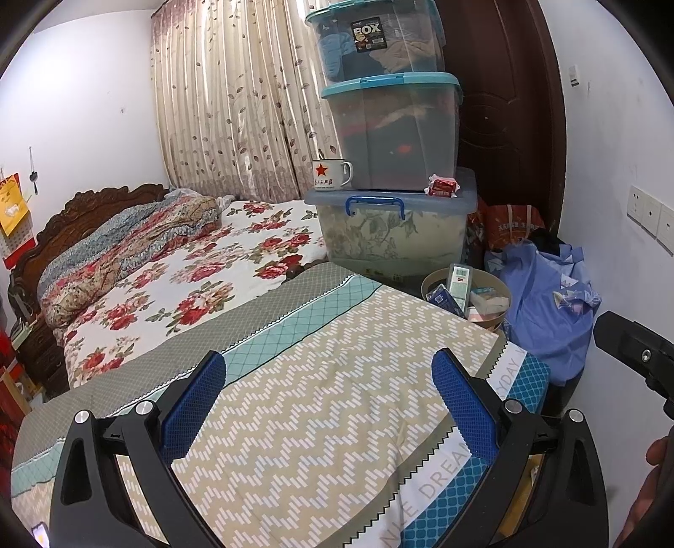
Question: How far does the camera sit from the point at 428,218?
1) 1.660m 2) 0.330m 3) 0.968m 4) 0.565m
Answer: 4) 0.565m

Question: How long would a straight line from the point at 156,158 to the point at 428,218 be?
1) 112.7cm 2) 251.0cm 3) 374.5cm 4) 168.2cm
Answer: 2) 251.0cm

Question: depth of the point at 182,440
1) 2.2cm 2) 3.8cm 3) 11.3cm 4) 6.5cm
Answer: 4) 6.5cm

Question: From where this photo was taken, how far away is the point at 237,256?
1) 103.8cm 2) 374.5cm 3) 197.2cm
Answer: 1) 103.8cm

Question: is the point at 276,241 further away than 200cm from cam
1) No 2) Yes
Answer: 1) No

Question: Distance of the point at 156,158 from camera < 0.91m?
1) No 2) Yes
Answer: 1) No

